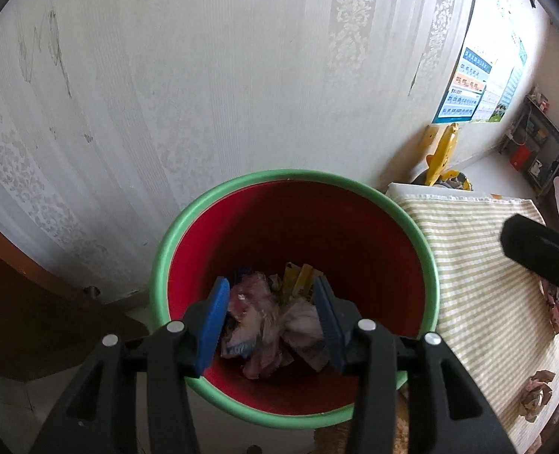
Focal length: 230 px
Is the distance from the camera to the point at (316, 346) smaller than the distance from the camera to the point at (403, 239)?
No

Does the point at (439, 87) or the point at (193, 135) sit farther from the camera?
The point at (439, 87)

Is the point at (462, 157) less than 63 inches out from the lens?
Yes

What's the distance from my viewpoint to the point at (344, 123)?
15.5 inches

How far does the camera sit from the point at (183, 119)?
10.1 inches

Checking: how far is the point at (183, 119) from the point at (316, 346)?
13.4 inches

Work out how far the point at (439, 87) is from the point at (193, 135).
23.8 inches

